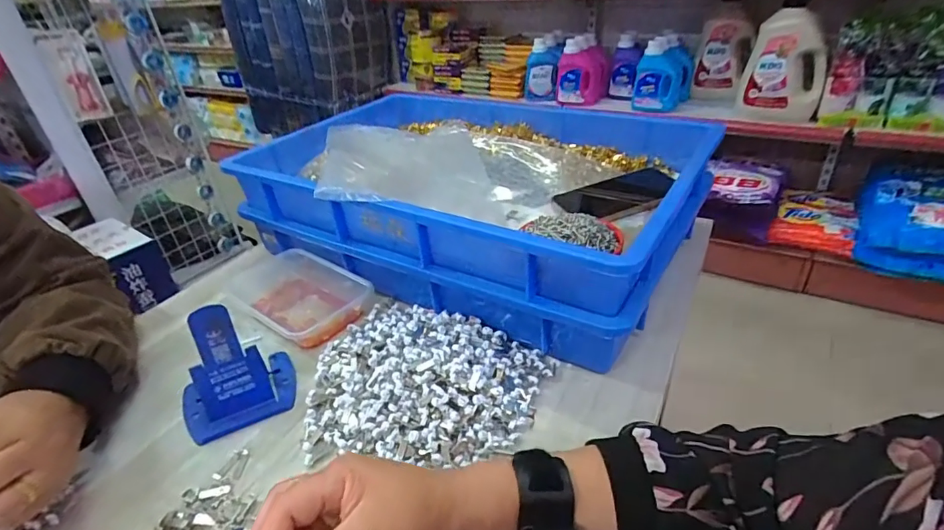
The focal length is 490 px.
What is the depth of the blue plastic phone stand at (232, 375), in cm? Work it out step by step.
Opposite edges: (208, 304), (208, 443)
Real span ≈ 12.9 cm
Span in pixels = 443 − 304 = 139 px
Distance = focal length × real span / span in pixels = 490 × 12.9 / 139 = 45.5 cm
